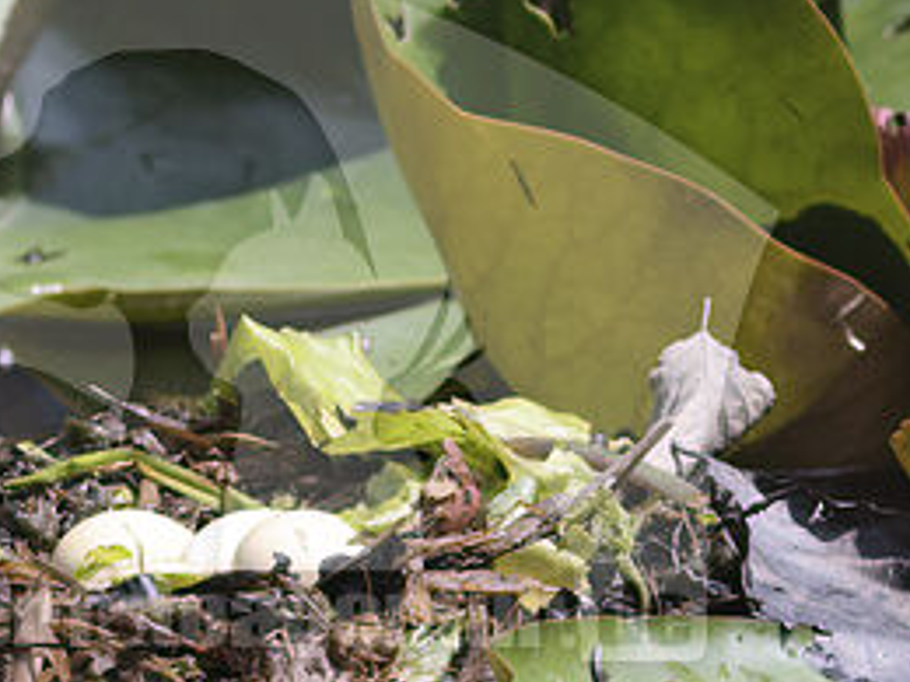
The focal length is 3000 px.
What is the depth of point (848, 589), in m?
0.823
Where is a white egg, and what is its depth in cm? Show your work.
Pixel: (120, 547)
Edge pixels: (54, 557), (190, 536)
Span in the image = √((190 - 54)² + (557 - 536)²) = 138 px
Physical span ≈ 3.7 cm
Depth = focal length · physical span / span in the image = 3000 · 3.7 / 138 = 80.4 cm
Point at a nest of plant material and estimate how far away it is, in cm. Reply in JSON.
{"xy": [204, 652], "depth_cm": 79.1}
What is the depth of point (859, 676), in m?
0.796
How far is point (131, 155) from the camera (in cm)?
107.0
